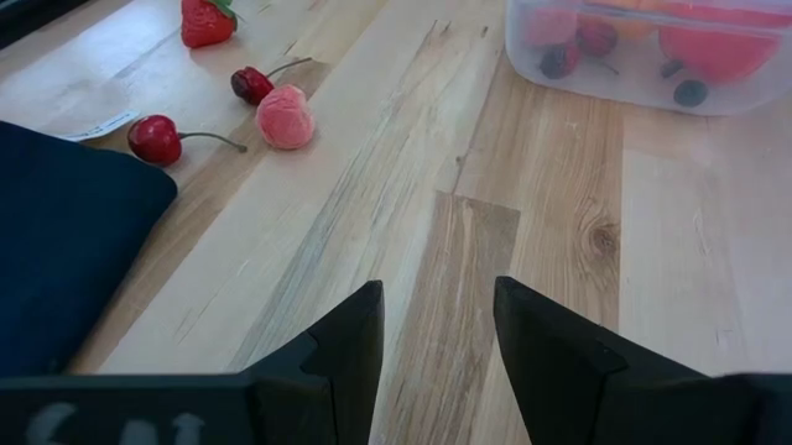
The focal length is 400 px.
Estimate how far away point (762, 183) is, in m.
0.194
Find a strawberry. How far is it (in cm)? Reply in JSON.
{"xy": [204, 26], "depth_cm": 26.0}
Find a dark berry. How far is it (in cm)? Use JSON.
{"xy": [691, 90], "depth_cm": 21.6}
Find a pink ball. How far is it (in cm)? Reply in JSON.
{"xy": [285, 119], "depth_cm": 19.7}
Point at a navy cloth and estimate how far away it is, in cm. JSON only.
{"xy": [87, 198], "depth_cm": 16.7}
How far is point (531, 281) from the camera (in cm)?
16.2
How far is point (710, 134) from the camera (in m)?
0.216
